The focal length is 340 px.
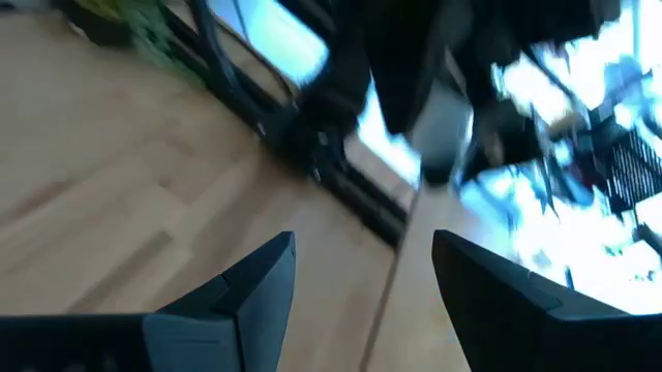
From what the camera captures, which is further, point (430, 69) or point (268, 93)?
point (268, 93)

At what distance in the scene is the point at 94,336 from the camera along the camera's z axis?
34 millimetres

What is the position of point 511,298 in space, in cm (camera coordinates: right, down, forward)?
(3.5, 2.3, 6.7)

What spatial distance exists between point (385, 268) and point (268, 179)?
22.0cm

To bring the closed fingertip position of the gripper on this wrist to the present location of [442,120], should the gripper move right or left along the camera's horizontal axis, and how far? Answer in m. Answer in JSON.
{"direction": "right", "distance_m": 0.044}

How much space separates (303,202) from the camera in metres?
0.495

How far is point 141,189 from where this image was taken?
1.209 ft

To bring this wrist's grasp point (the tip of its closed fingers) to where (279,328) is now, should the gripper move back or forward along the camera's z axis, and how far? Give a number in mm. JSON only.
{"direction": "back", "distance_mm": 23}

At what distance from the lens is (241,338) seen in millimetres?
59

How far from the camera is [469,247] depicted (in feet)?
0.300

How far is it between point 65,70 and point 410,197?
1.783 ft

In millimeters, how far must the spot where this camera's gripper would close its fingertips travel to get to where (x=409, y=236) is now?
251

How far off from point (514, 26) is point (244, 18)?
2.045 ft

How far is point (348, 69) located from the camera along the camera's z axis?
1.441 ft

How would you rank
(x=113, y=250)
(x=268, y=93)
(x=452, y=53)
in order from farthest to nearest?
(x=268, y=93), (x=113, y=250), (x=452, y=53)

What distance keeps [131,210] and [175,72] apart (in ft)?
0.780

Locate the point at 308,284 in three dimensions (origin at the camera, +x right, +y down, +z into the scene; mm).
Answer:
(-37, 124, 420)

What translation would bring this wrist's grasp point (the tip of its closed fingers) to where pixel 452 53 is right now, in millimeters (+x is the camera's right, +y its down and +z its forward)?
(53, -92, 76)

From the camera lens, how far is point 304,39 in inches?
30.51

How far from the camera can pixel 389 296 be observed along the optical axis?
0.288 m

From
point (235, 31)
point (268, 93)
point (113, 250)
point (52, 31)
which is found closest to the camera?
point (113, 250)

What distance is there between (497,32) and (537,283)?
0.153m

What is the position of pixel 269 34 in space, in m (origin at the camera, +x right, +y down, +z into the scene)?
(-0.144, -0.318, 0.701)

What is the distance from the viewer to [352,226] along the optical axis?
521mm

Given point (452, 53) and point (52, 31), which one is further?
point (52, 31)

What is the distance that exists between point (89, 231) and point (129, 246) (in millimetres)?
37
